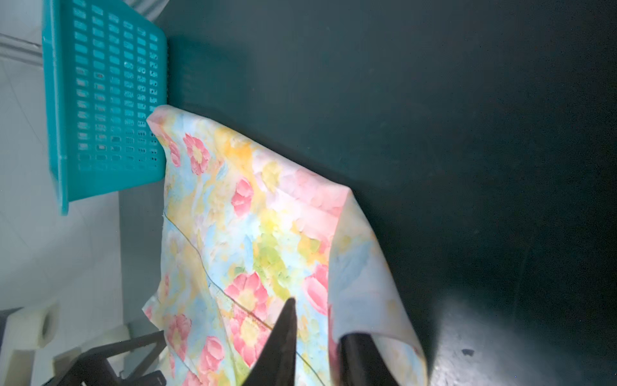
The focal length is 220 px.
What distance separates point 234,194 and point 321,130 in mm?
109

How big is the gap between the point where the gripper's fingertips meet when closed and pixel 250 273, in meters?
0.115

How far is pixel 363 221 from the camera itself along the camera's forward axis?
0.391 ft

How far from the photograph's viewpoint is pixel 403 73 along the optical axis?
0.117 meters

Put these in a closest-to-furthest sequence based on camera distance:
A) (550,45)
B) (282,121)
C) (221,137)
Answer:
(550,45)
(282,121)
(221,137)

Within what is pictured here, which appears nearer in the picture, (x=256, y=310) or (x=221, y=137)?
(x=256, y=310)

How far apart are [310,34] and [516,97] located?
5.09 inches

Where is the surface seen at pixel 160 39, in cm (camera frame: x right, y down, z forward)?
(-21.1, -19.0, 29.4)

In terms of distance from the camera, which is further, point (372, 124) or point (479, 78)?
point (372, 124)

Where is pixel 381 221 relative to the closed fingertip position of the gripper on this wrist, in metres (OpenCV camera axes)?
(0.040, -0.032, 0.032)

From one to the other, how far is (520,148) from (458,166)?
0.022 meters

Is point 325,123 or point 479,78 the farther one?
point 325,123

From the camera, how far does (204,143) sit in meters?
0.233

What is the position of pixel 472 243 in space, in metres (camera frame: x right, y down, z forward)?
(0.073, 0.024, 0.101)

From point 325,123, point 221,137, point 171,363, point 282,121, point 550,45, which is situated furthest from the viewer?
point 171,363

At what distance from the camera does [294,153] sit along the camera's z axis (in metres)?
0.168

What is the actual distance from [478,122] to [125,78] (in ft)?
1.184

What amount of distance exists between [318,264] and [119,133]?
0.967 feet

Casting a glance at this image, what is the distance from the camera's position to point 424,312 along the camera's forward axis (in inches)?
4.49

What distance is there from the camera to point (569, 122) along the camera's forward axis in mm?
81

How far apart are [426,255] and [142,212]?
0.509m

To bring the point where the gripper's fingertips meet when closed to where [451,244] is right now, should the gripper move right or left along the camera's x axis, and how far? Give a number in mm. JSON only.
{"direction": "right", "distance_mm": 68}

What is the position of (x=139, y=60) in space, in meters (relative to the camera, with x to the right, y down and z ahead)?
(-0.223, -0.151, 0.274)

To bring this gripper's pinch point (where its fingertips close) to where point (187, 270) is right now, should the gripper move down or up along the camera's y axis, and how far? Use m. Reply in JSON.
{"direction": "down", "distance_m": 0.046}

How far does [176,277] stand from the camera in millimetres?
291

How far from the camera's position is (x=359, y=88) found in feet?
0.437

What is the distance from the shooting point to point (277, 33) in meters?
0.177
